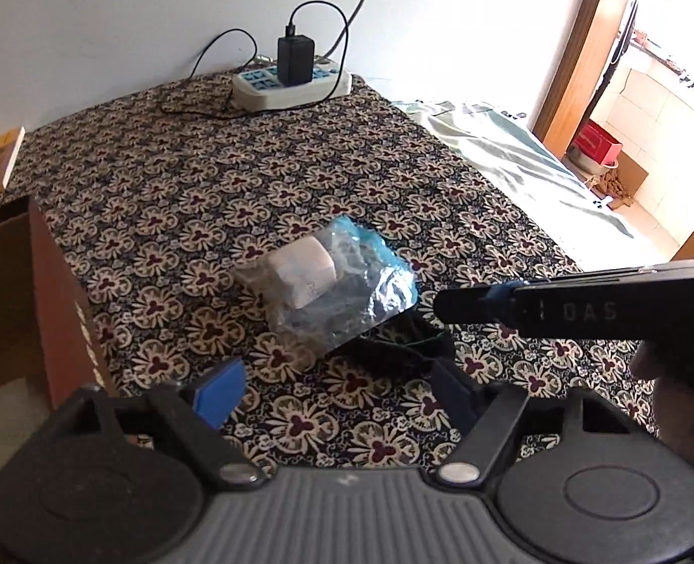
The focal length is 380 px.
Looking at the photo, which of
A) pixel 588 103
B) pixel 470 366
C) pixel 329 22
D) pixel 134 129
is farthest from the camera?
pixel 588 103

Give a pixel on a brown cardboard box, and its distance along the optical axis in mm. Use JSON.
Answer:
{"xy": [62, 300], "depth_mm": 178}

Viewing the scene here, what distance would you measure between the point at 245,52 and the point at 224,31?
6.3cm

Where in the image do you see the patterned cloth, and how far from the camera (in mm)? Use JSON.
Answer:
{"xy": [248, 179], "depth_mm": 376}

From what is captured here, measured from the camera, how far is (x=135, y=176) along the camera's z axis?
0.37 m

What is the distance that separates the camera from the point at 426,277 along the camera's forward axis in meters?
0.32

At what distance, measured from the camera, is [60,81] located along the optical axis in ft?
1.34

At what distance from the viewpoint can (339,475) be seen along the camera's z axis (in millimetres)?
62

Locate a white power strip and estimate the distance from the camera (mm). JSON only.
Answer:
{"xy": [271, 97], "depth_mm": 455}

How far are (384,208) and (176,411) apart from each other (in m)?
0.32

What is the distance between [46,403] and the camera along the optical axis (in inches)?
7.80

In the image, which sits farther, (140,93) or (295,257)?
(140,93)

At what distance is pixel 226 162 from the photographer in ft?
1.28

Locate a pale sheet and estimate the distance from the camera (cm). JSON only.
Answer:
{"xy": [515, 159], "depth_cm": 72.1}

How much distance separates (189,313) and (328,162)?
0.767 feet

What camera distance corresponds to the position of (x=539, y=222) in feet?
1.95

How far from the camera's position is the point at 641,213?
6.426ft

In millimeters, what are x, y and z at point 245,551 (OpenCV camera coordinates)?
(-15, 39, 43)

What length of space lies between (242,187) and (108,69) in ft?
1.28

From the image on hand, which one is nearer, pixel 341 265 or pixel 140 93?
pixel 341 265

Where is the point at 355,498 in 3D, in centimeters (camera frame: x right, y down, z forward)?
(0.1, 3.7, 5.6)
